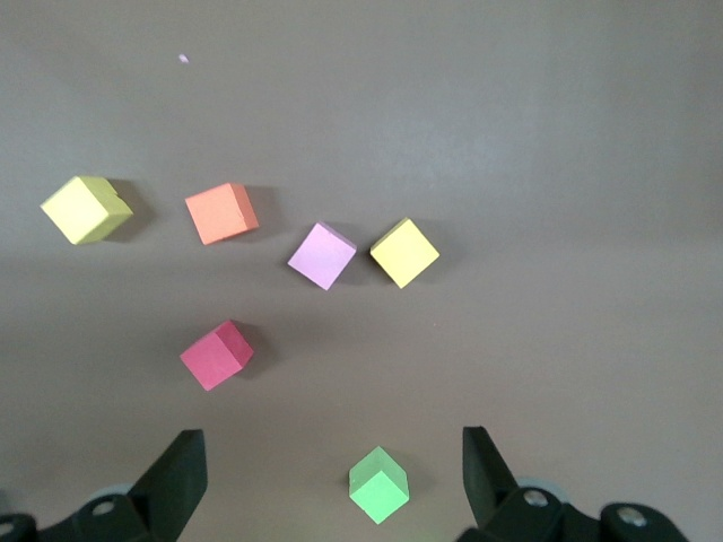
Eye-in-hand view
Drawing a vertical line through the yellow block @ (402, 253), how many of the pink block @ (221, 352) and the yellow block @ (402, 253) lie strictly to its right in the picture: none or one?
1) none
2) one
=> 1)
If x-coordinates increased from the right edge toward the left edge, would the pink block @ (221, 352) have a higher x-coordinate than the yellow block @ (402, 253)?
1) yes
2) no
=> 1)
